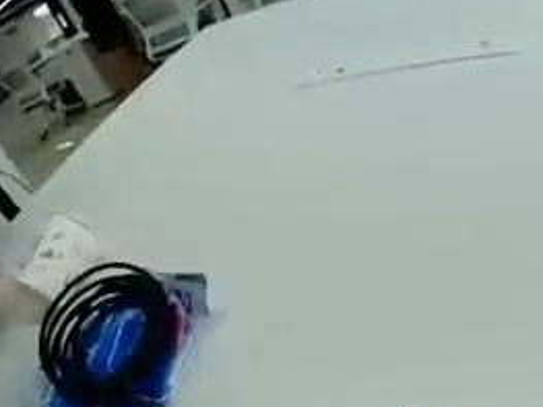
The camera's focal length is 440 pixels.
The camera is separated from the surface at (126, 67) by 3824 mm.
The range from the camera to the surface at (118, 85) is 3950 mm.
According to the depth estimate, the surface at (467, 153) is 337 mm from the camera.
